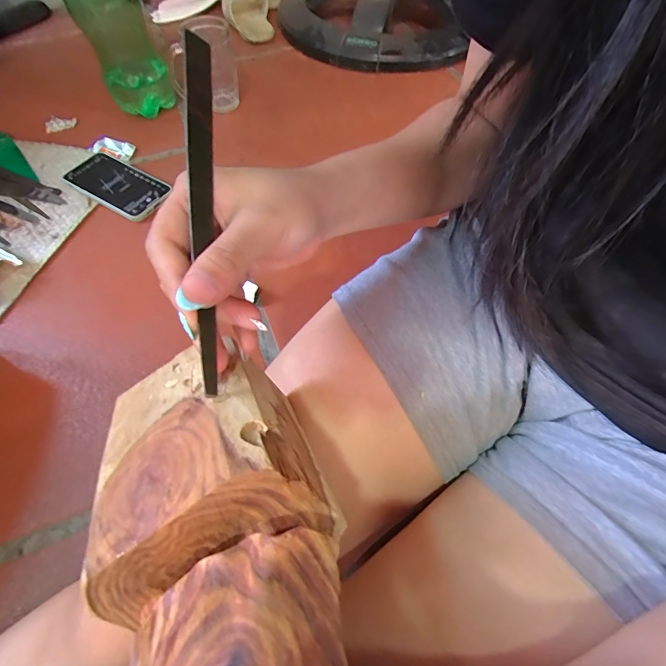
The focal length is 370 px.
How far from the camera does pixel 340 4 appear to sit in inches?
32.40

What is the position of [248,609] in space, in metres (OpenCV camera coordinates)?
(-0.024, 0.078, 0.105)

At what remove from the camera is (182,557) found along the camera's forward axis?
136 mm

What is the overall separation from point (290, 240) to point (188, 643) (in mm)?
167

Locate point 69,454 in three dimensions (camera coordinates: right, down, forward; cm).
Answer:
(-26.7, 12.3, 37.5)

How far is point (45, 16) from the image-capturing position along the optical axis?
1022mm

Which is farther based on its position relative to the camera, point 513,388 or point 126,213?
point 126,213

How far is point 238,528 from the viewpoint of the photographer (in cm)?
13.8

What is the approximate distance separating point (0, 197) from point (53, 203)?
77 mm

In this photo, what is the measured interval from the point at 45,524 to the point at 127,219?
0.386m

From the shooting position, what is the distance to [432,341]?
25.7cm

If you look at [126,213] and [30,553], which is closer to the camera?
[30,553]

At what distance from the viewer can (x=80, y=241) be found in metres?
0.515

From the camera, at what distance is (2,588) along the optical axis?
31.5cm

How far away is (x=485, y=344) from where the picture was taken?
0.260 m

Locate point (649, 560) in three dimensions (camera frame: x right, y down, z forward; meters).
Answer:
(0.150, 0.108, 0.176)

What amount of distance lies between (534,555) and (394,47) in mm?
865

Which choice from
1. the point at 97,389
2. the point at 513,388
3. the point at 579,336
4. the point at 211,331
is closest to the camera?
the point at 211,331

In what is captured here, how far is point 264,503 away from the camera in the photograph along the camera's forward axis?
0.456 ft

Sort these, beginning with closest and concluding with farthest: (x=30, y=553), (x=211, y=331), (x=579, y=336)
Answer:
(x=211, y=331)
(x=579, y=336)
(x=30, y=553)

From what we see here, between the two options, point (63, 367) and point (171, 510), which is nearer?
point (171, 510)

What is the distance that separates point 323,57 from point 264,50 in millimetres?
143

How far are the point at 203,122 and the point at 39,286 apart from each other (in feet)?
1.371
